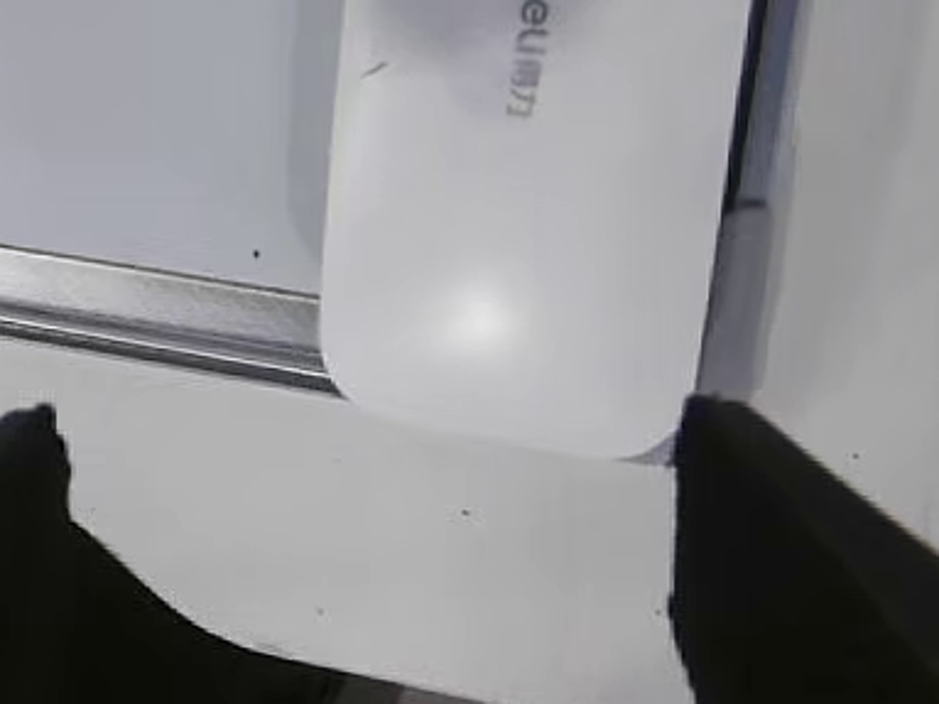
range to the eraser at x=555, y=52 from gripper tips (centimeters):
8.6
